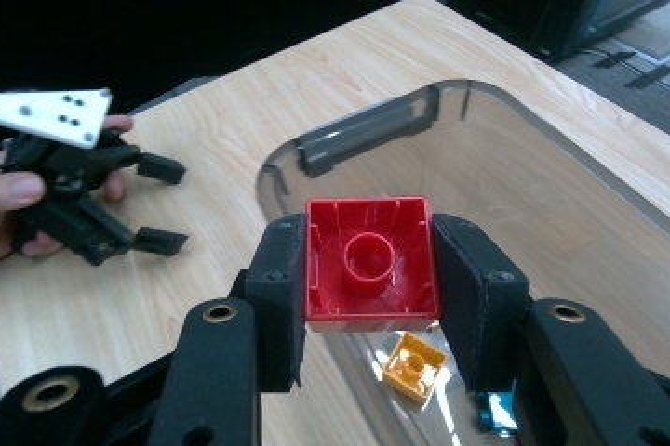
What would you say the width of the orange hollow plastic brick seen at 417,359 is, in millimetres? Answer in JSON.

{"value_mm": 32}

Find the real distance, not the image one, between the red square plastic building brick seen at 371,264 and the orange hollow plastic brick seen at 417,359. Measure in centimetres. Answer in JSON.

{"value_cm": 18}

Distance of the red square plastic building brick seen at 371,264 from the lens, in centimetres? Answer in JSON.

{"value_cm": 11}

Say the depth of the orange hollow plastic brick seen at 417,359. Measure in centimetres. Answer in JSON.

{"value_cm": 27}

